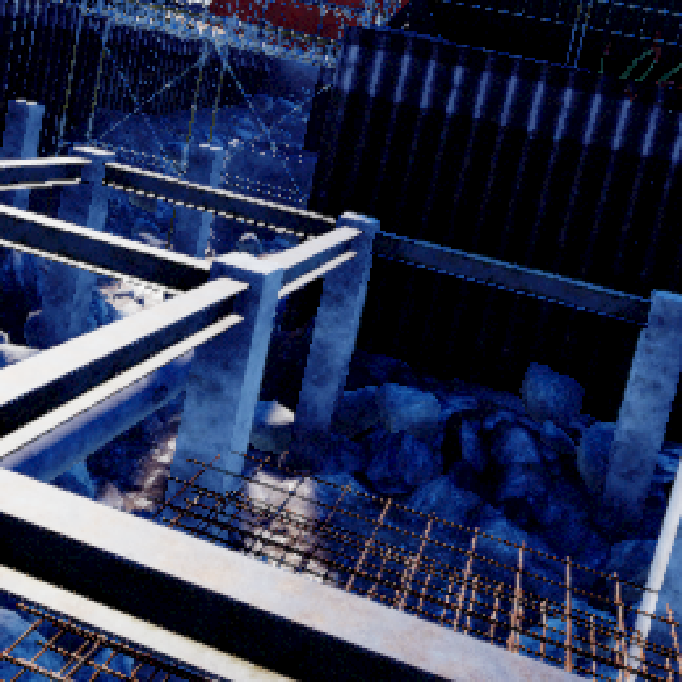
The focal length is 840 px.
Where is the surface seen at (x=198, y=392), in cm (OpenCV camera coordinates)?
(-151, 46, 915)

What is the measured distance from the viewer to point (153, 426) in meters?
15.4

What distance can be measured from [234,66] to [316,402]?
29846 mm

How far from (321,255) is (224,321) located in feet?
11.4

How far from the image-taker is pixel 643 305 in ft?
42.0

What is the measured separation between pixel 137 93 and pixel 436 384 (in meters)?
21.2

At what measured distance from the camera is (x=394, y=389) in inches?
574

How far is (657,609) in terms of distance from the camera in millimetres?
8415

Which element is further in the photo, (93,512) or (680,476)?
(680,476)

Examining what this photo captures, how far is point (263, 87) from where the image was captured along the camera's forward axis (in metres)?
43.7

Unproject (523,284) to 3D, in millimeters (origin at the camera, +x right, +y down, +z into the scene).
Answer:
(2869, -974, 13205)

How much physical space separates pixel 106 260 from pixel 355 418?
6.48 m

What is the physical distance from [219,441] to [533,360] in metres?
8.06

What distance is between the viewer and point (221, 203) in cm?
1419

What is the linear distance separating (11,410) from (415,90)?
11.5 meters

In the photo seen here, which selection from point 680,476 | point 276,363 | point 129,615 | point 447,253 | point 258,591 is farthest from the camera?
point 276,363

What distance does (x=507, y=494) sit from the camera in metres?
13.9

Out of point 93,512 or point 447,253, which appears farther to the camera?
point 447,253

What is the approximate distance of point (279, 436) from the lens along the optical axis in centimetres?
1485

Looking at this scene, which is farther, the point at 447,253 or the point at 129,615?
the point at 447,253

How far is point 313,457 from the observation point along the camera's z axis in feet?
47.7

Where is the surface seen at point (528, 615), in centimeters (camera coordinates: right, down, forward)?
(251, 350, 1200)

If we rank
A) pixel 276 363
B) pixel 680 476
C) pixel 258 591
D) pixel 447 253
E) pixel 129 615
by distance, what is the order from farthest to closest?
pixel 276 363
pixel 447 253
pixel 680 476
pixel 129 615
pixel 258 591
